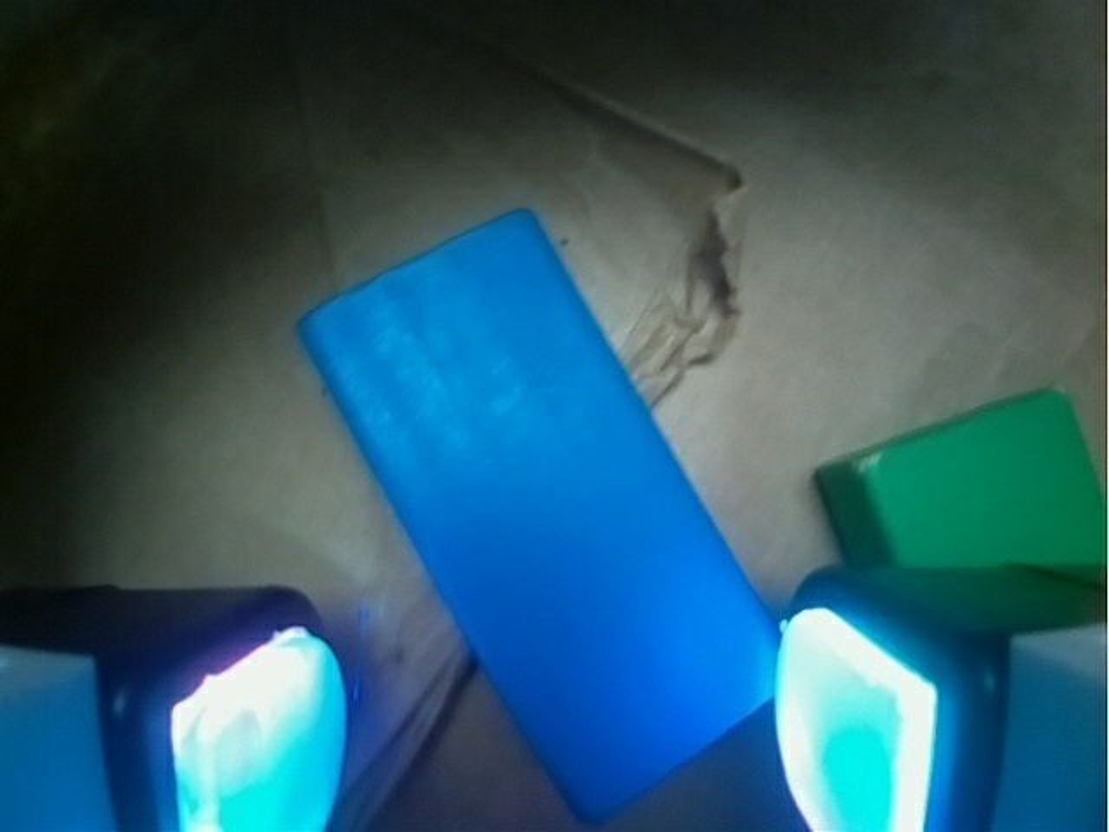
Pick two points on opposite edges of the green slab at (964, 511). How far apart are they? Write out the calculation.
True size: about 3.1 cm
Edge pixels: (844, 552), (1093, 469)
Size in pixels = sqrt((1093 - 844)^2 + (552 - 469)^2) = 262 px
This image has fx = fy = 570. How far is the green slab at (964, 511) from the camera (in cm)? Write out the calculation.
Depth = focal length * true size / size in pixels = 570 * 3.1 / 262 = 6.7 cm
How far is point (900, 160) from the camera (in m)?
0.077
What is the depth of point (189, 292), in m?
0.083
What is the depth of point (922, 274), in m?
0.076
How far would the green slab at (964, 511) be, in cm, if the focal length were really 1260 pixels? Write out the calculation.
Depth = focal length * true size / size in pixels = 1260 * 3.1 / 262 = 14.9 cm
